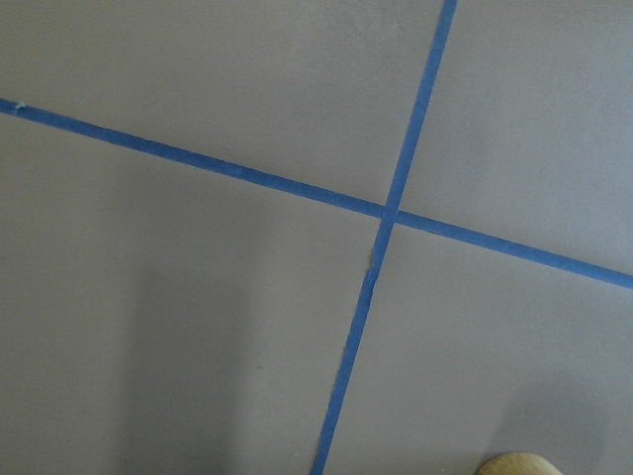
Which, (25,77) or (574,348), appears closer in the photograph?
(25,77)

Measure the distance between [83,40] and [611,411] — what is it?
496 millimetres

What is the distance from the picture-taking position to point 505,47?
34.9 cm

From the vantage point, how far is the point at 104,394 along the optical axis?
34.5 centimetres

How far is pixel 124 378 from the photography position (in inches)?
13.59

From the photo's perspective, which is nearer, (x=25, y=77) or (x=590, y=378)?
(x=25, y=77)

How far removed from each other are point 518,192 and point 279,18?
0.225 m

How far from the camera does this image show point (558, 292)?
35.6 cm

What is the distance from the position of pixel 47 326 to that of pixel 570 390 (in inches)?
15.93

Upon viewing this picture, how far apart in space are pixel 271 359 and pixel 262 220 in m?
0.107

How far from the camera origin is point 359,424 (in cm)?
35.3

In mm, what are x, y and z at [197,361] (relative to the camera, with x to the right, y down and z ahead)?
(-91, 95, 347)

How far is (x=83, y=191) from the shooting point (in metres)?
0.340

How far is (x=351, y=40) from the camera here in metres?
0.345

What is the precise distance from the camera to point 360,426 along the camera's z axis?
1.160 feet

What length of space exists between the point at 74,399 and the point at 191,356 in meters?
0.093

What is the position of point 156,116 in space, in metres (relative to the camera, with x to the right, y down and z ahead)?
(-0.120, -0.089, 0.341)

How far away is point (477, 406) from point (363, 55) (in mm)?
284

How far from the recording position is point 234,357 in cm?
34.8

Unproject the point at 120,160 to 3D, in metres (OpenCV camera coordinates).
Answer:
(-0.147, -0.056, 0.340)
